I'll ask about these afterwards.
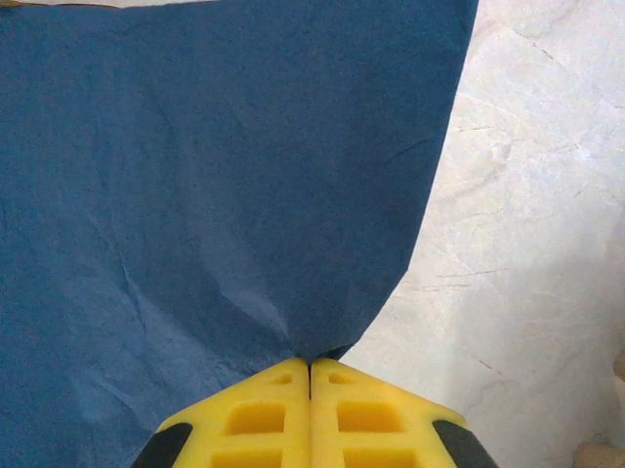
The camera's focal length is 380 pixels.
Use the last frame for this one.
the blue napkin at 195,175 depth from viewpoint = 203 mm.
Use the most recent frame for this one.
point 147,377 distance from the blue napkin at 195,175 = 109 mm.
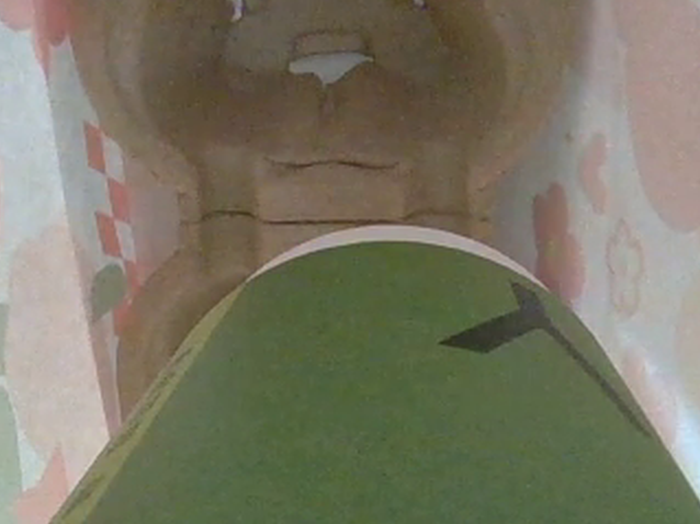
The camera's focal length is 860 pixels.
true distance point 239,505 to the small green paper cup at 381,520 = 11 mm.
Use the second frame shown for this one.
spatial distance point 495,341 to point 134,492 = 38 mm.
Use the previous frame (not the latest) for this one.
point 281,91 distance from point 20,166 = 138 mm.
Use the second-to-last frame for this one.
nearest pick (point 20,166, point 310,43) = Point 20,166.
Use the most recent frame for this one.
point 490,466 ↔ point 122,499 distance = 30 mm.
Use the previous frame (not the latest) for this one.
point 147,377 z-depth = 201 mm.
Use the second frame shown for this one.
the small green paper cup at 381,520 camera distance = 58 mm.
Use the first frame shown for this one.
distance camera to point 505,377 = 241 mm.
